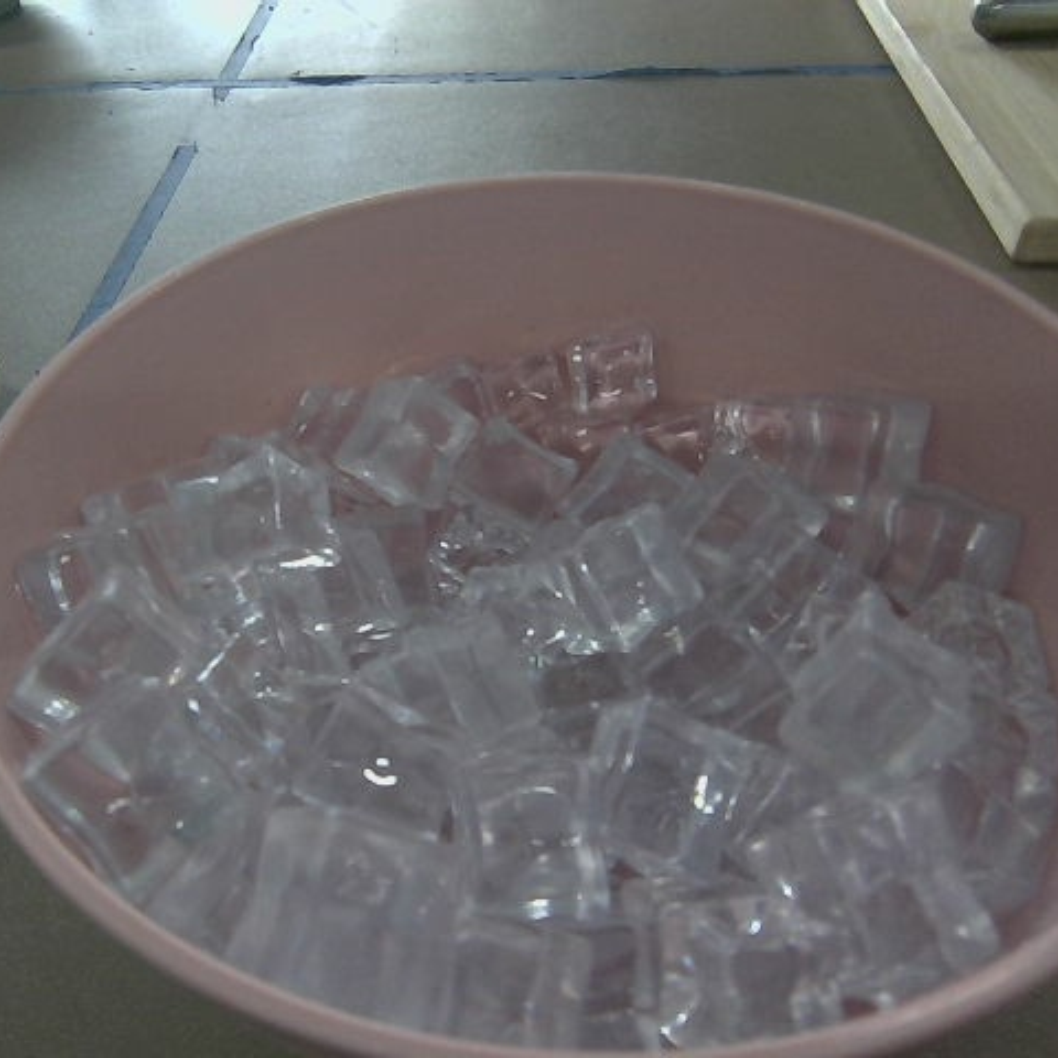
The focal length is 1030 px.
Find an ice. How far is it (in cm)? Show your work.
Position in the image: (347, 926)
Endpoints: (254, 884), (452, 944)
Size in the image = sqrt((452 - 254)**2 + (944 - 884)**2) = 207 px
Real size ~ 2.9 cm
Distance = focal length * real size / size in the image = 1030 * 2.9 / 207 = 14.4 cm
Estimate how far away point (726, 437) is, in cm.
23.7
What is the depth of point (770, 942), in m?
0.150
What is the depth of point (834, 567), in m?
0.194
